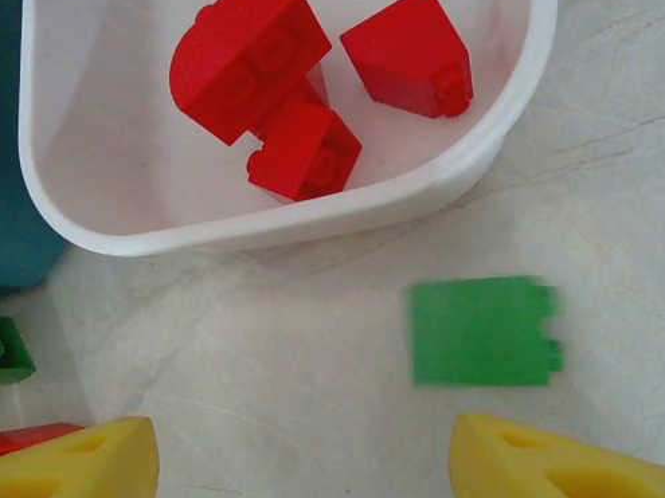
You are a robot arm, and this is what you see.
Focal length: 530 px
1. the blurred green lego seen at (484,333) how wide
42 millimetres.
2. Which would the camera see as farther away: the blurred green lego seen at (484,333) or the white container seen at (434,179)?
The blurred green lego.
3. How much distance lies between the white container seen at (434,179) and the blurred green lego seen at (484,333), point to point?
64 millimetres.
